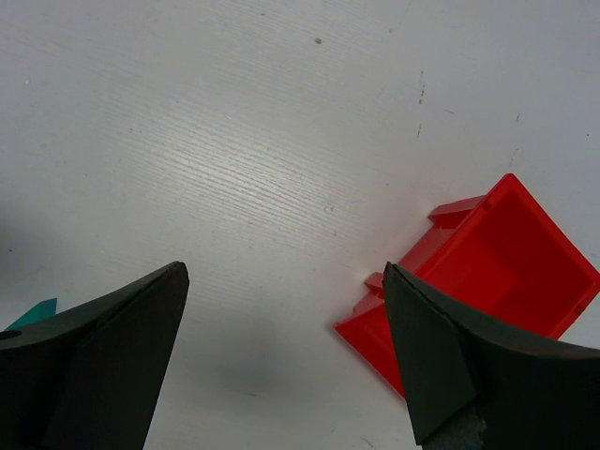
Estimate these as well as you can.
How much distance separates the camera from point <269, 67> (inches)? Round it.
13 in or so.
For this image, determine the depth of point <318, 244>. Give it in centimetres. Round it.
Maybe 33 cm.
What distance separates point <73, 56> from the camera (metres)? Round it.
That's 0.31 m.
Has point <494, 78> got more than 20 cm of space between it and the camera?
yep
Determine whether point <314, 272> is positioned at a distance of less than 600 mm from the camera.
yep
